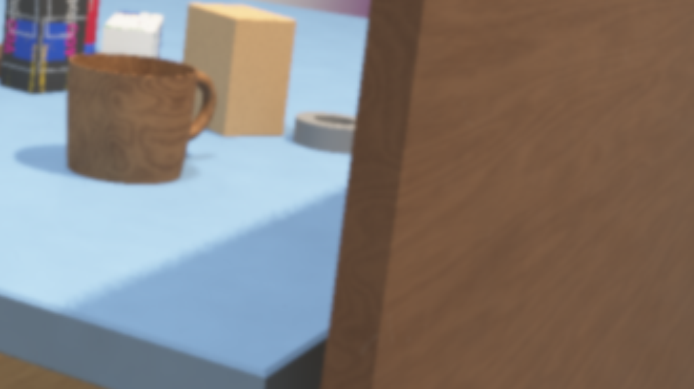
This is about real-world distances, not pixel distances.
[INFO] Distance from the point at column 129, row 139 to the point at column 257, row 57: 19.8 cm
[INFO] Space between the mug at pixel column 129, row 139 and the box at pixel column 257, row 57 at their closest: 6.9 cm
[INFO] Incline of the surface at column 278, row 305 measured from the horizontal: 0 deg
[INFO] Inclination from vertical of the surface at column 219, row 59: 0 deg
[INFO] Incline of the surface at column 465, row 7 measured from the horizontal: 90 deg
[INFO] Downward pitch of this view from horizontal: 14 deg
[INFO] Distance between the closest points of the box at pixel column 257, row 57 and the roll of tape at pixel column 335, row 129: 0.9 cm
